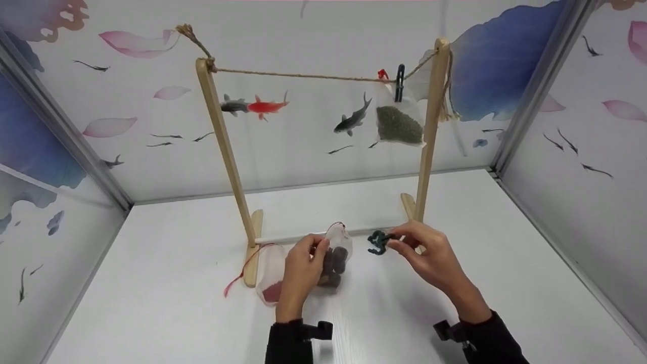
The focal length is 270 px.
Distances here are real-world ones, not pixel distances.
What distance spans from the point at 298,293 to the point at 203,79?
1.186ft

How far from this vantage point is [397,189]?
828mm

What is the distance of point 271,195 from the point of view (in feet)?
2.64

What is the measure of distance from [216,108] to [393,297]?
1.661ft

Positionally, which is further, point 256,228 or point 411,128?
point 256,228

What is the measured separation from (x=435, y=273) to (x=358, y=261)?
23.6 centimetres

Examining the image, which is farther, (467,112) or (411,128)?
(467,112)

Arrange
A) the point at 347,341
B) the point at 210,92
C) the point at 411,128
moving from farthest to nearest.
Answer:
the point at 347,341 > the point at 411,128 > the point at 210,92

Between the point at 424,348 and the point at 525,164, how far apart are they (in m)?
0.62

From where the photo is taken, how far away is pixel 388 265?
24.56 inches

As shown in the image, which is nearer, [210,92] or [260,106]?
[210,92]

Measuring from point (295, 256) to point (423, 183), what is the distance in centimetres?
30.7

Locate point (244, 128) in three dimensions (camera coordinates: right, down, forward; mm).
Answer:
(-203, -144, 736)

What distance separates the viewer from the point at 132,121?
683mm

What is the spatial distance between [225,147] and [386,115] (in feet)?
0.91

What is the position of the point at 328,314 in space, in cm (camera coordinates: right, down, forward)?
(2.0, 27.6, 55.7)

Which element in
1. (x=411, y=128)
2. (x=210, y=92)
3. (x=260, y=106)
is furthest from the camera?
(x=260, y=106)

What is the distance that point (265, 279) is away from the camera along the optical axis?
2.036 ft

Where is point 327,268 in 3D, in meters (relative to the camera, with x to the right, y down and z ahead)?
(0.019, 0.182, 0.564)

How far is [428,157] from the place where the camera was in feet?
1.70

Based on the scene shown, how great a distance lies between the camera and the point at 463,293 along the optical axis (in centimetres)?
41.2

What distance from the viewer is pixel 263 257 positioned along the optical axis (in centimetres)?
66.2

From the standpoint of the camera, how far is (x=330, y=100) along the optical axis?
2.339 ft
